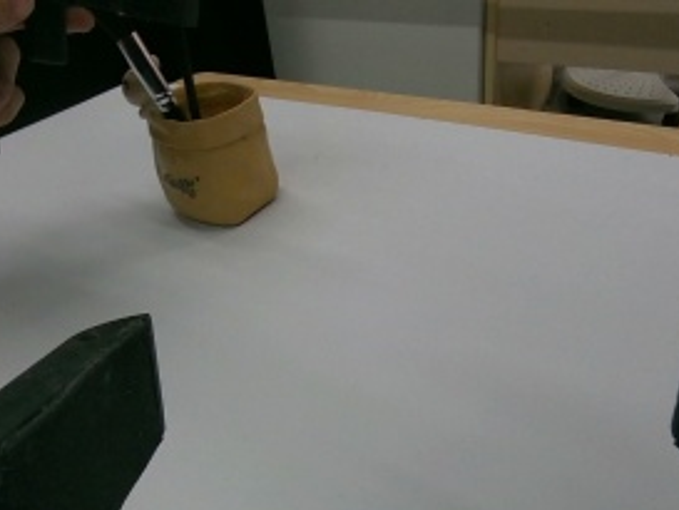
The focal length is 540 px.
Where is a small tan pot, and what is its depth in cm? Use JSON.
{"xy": [215, 167], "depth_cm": 34.7}
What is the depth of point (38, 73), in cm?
102.8
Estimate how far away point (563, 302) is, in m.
0.282
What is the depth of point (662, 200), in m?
0.344
